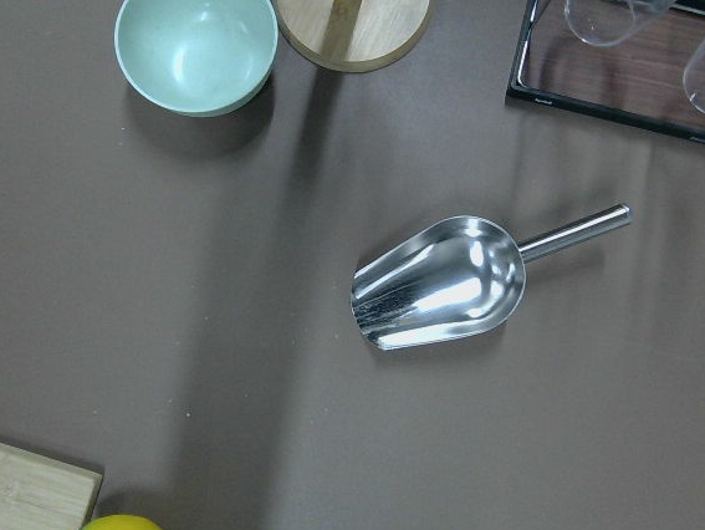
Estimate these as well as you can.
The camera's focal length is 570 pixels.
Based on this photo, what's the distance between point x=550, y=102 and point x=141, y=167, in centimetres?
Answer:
Approx. 37.5cm.
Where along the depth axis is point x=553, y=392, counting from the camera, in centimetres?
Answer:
Approx. 49.4cm.
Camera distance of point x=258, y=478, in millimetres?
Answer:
Approx. 487mm.
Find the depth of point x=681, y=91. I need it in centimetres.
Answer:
Approx. 52.4cm.
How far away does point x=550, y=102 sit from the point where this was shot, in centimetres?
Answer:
Approx. 52.2cm.
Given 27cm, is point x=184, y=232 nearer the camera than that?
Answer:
No.
